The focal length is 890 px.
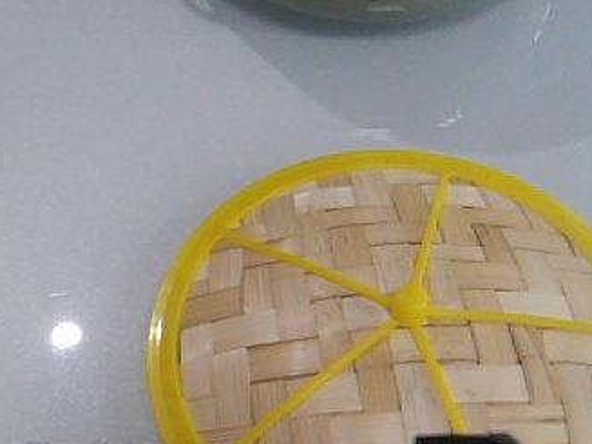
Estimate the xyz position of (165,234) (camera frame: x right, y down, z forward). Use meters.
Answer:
(-0.066, 0.006, 0.447)

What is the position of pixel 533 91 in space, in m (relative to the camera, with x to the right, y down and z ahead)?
(0.133, -0.073, 0.517)

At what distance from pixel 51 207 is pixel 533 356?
24.6 centimetres

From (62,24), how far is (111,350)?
23.2cm

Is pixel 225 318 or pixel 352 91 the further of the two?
pixel 352 91

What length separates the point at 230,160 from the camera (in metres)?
0.479

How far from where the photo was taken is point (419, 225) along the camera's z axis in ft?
1.360

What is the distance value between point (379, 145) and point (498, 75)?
9.0 cm

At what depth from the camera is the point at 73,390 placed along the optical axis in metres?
0.391

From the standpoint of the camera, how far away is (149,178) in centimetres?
46.9

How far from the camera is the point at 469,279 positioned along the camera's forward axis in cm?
39.2

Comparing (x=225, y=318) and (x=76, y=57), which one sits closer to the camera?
(x=225, y=318)

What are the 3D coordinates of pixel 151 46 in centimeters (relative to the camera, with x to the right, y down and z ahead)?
(-8.6, -10.4, 53.2)

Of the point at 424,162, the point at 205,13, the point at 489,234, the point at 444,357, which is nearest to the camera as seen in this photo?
the point at 444,357

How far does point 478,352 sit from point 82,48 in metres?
0.301

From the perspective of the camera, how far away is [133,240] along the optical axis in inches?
17.48

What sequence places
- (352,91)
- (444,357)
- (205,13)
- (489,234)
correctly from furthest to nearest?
(205,13)
(352,91)
(489,234)
(444,357)

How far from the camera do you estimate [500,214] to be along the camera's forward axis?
42.9cm

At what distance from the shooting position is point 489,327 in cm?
37.6

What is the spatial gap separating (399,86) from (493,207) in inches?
4.53

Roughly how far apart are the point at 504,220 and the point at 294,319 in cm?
11.6

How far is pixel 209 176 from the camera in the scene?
1.548 ft
